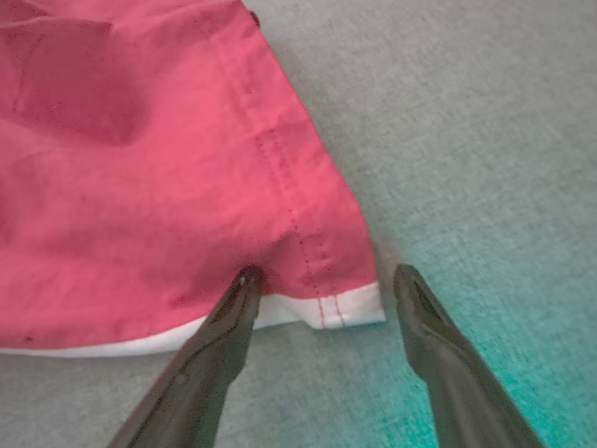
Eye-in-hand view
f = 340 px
### What distance separates pixel (573,426) from the camera (centimetres)? Just the number.
7

### Say whether the garment near (87,145) sits closer to the lens than pixel (265,234) does.
No

### Estimate the true distance between pixel (23,159) and the garment near (87,145). Answer in centimetres. Just the number.
2

### Could you estimate how far pixel (440,375) is from the camera (centimetres)? Just the number.
7

### Give me the depth of pixel (23,159). Answer in centimetres. Just the number.
12

### Which is at a greater distance from the camera, pixel (402,332) or pixel (116,44)?
pixel (116,44)

### What's the camera's distance to pixel (161,52) (centimetres)? Just the number.
14

